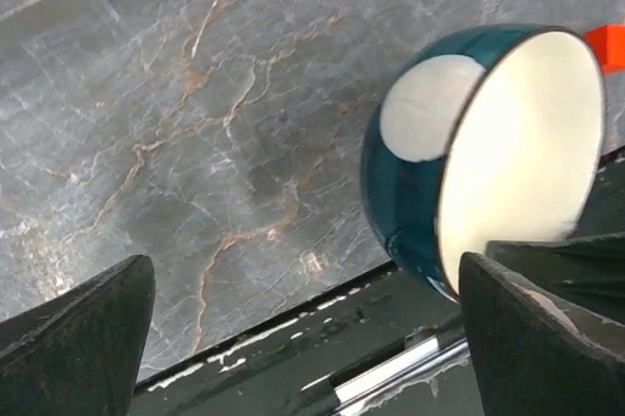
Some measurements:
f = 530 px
For my lab report, what is the width of the teal bowl seen at [505, 177]? [cm] A rough figure will do.

Probably around 11 centimeters.

Estimate the distance between the camera and the teal bowl seen at [505, 177]. [cm] A rough figure will do.

24 centimeters.

